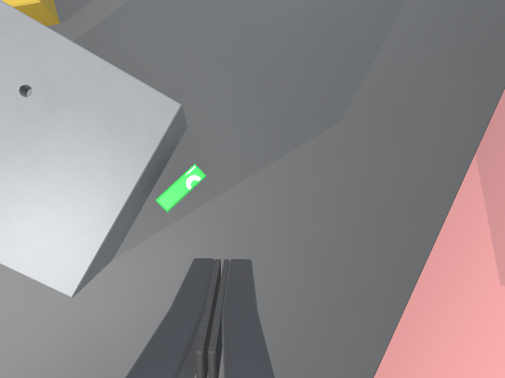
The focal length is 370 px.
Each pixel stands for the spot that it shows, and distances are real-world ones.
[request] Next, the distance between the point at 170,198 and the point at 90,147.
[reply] roughly 4.5 cm
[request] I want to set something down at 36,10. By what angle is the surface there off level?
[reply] roughly 90°
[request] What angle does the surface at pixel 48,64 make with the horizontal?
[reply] roughly 0°
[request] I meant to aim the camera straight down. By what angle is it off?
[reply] roughly 8°
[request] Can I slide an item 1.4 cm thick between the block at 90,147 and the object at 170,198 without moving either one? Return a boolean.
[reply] false
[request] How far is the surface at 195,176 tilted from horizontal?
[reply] roughly 1°
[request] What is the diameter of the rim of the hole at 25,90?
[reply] roughly 0.5 cm
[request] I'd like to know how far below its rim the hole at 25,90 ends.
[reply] roughly 0.7 cm
